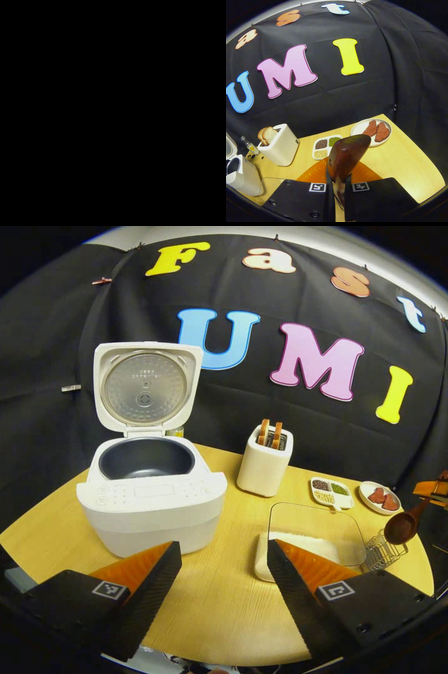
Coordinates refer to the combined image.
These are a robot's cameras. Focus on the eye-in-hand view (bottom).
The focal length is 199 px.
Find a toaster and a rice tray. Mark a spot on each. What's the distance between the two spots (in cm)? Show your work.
Toaster: pixel (264, 461), depth ≈ 50.8 cm
Rice tray: pixel (313, 525), depth ≈ 46.9 cm
Difference across the image ≈ 24.3 cm
Depth difference = 50.8 − 46.9 = 3.9 cm
Distance = √(difference across the image² + depth difference²) = √(24.3² + 3.9²) = 24.6 cm
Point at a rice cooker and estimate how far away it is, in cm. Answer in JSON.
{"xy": [148, 500], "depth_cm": 23.6}
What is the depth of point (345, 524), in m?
0.474
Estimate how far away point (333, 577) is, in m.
0.076
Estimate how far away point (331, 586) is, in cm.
6.6
